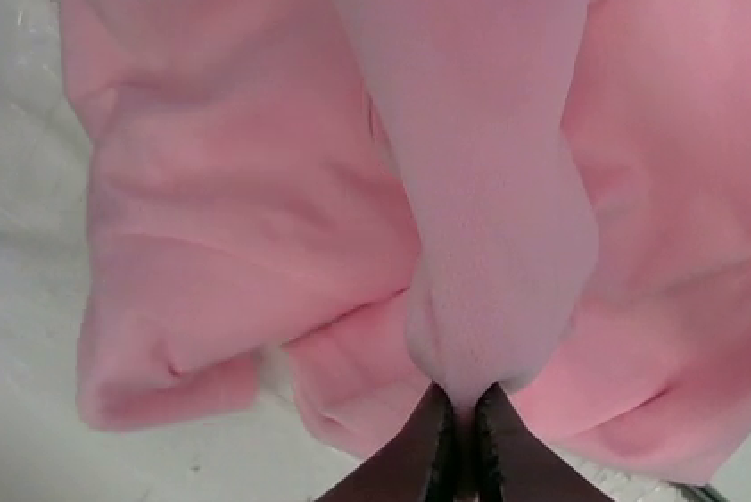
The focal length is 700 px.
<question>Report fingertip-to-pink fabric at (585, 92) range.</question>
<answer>around 12.3 cm</answer>
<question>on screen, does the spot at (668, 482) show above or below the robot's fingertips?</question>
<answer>below</answer>
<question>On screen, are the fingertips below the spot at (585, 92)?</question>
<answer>yes</answer>
